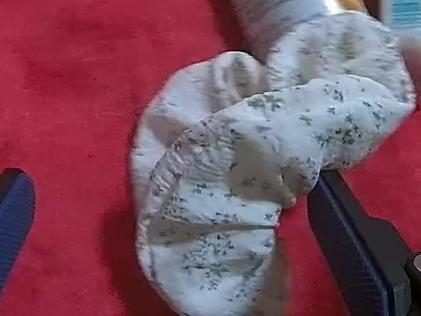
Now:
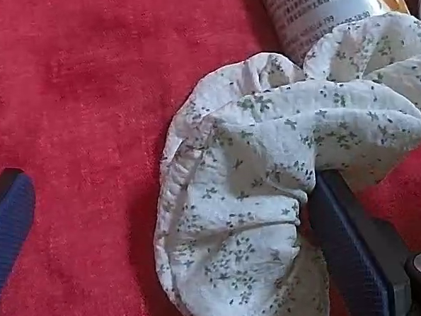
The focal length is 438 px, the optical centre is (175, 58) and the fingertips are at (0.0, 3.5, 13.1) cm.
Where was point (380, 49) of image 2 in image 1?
[341, 45]
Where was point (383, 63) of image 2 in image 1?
[345, 58]
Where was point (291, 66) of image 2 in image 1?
[254, 64]
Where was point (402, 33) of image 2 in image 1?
[360, 30]
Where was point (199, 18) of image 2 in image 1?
[169, 20]
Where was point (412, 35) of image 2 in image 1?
[369, 32]
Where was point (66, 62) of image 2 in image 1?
[45, 60]
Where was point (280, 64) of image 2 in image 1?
[244, 61]
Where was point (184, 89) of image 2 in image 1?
[153, 85]
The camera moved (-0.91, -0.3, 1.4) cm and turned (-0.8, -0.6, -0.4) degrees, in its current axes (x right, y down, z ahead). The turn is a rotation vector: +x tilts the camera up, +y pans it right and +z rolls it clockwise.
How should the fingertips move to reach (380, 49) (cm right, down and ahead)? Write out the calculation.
Same point in image 1: (341, 45)
Lens distortion: too large to triangulate
Depth by eye ≈ 11.6 cm
Right of the camera ≈ 5.9 cm
Down from the camera ≈ -0.3 cm
Offset = (right, down, depth) - fingertips = (5.9, -0.3, 11.6) - (0.0, 3.5, 13.1) = (5.9, -3.8, -1.5) cm
Between the fingers? no
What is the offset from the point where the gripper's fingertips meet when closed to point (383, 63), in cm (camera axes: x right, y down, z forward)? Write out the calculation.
Same point in image 1: (345, 58)
Lens distortion: too large to triangulate
Depth by eye ≈ 11.5 cm
Right of the camera ≈ 5.9 cm
Down from the camera ≈ 0.1 cm
Offset = (right, down, depth) - fingertips = (5.9, 0.1, 11.5) - (0.0, 3.5, 13.1) = (5.9, -3.4, -1.6) cm
Between the fingers? no
